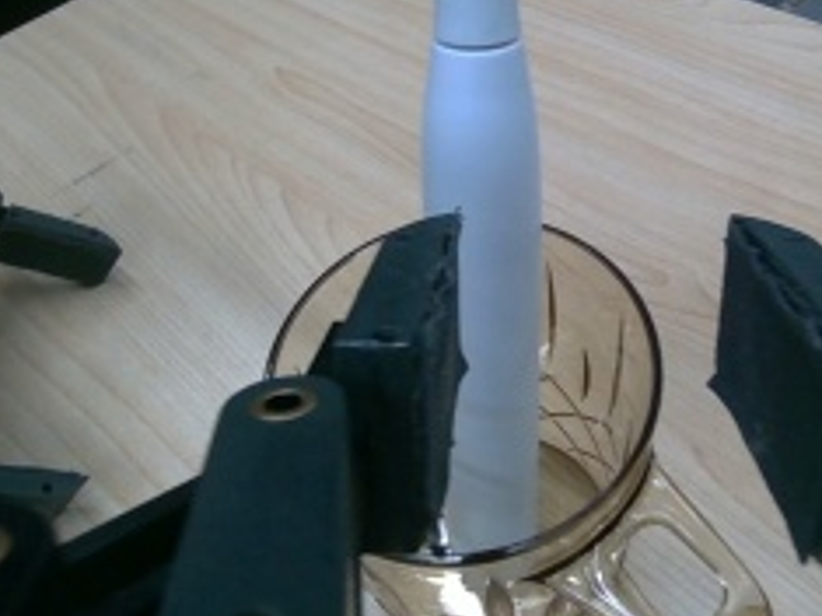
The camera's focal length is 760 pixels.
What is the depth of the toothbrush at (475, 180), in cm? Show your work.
True span ~ 2.2 cm
Opposite edges: (424, 180), (540, 180)
Span in the image = 540 - 424 = 116 px
Depth = focal length * true span / span in the image = 760 * 2.2 / 116 = 14.4 cm
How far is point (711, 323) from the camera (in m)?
0.27
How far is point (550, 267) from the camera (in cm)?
17.9
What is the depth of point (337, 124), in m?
0.35
